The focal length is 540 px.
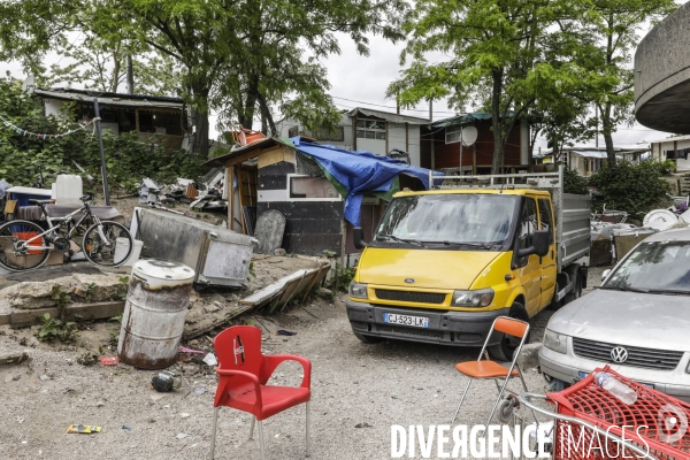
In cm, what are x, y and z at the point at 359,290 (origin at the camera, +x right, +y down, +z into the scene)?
(17, 73, 646)

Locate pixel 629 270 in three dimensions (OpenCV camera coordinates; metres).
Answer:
(2.93, 0.42, 5.52)

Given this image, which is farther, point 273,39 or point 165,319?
point 273,39

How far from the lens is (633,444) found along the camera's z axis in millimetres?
2174

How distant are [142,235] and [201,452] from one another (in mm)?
5482

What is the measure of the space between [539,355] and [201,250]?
15.2 feet

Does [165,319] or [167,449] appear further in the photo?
[165,319]

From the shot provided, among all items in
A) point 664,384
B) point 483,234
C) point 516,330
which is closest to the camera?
point 664,384

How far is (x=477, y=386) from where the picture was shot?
5.58 meters

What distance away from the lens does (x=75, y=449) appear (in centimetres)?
411

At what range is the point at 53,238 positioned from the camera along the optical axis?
8.21m

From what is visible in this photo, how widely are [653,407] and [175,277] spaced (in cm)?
436

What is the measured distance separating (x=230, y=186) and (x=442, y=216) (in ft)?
27.9

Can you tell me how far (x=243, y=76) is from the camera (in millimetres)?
20047

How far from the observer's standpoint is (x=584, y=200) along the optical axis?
10305mm

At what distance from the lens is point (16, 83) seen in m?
17.8

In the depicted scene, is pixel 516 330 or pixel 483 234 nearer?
pixel 516 330

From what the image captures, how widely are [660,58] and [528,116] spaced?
18674 millimetres

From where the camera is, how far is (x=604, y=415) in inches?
94.2

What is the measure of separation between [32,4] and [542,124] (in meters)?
22.9

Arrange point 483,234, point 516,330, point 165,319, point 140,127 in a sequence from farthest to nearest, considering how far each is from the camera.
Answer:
point 140,127
point 483,234
point 165,319
point 516,330

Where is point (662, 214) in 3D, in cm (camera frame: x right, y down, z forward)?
(826, -40, 1391)

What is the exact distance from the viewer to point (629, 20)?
21.3m
